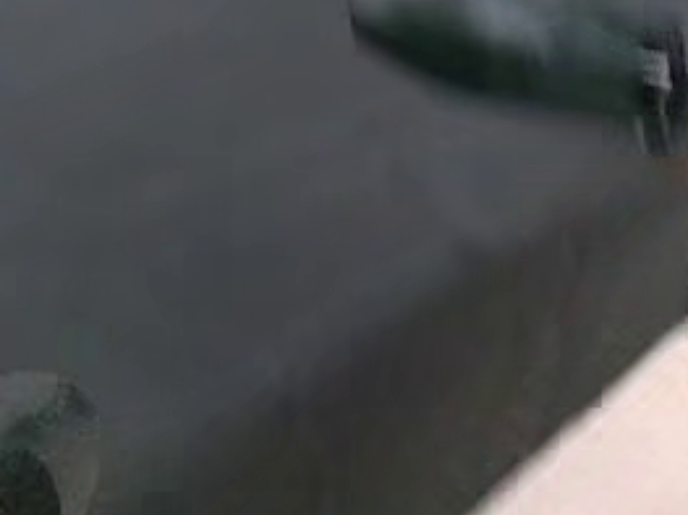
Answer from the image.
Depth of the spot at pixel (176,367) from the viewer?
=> The camera is 0.268 m from the spot at pixel (176,367).
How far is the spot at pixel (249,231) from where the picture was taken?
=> Close to 0.320 m.
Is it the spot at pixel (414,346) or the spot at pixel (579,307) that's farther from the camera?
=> The spot at pixel (579,307) is farther.
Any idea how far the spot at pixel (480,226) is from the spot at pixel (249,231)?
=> Approximately 0.079 m.
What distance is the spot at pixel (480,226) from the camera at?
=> That's 0.350 m.
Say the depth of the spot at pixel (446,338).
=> Depth: 0.326 m.
